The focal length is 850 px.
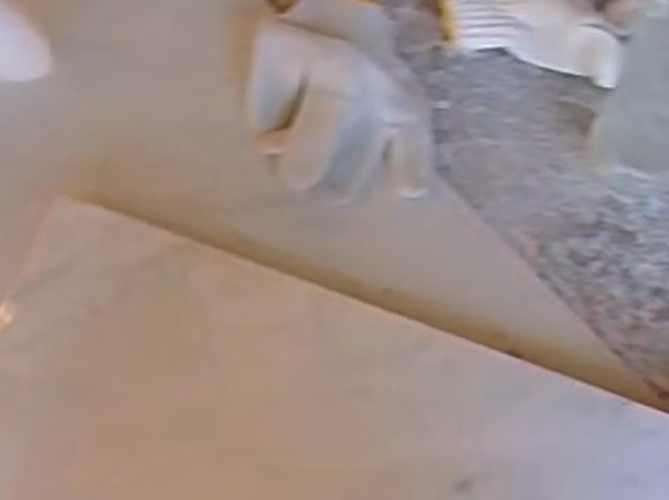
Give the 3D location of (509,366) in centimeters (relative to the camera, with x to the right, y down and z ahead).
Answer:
(9.9, 6.6, 47.5)

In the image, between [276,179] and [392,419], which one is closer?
[392,419]

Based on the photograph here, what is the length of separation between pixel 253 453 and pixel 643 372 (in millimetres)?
239

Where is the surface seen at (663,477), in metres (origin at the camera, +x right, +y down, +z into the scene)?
(0.177, 0.122, 0.444)

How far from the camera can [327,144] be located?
552 millimetres

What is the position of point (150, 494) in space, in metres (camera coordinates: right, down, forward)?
(-0.103, 0.137, 0.474)

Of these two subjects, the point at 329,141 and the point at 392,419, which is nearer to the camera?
the point at 392,419

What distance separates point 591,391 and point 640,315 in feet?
0.278

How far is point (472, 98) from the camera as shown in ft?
1.940

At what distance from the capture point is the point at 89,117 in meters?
0.580

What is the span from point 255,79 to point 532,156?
189 millimetres

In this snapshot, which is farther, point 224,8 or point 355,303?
point 224,8

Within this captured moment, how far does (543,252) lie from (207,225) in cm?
21.5

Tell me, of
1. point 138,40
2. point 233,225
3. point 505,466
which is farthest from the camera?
point 138,40

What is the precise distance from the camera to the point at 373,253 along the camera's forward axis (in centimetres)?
53.1

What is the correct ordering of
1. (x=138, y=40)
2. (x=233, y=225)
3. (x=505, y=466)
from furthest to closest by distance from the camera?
(x=138, y=40) > (x=233, y=225) > (x=505, y=466)

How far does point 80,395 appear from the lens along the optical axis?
0.491 metres

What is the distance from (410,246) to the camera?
534mm

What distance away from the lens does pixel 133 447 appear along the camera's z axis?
1.584 feet

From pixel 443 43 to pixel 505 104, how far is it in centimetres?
6.2

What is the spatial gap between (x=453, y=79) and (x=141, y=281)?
0.254 m

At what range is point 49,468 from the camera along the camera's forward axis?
1.580ft

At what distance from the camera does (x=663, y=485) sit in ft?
1.451
